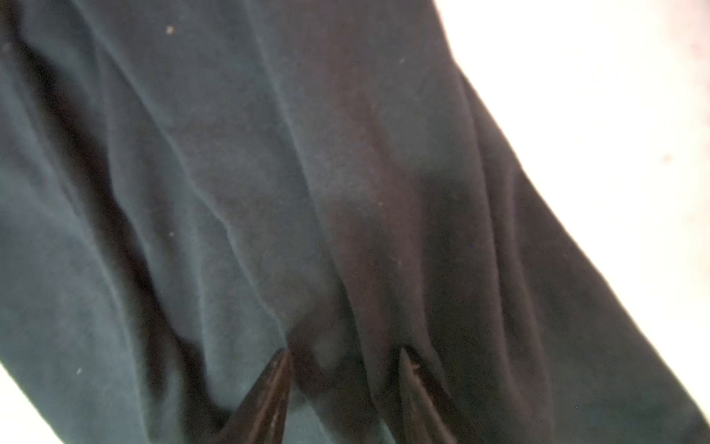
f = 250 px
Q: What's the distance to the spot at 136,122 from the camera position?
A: approximately 8.6cm
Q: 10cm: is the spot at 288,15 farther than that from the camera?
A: no
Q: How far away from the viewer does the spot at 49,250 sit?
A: approximately 9.5cm
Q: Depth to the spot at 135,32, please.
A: approximately 8.0cm
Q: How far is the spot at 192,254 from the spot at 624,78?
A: approximately 15.6cm
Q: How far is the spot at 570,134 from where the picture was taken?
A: approximately 8.4cm
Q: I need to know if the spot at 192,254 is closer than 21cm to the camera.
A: yes
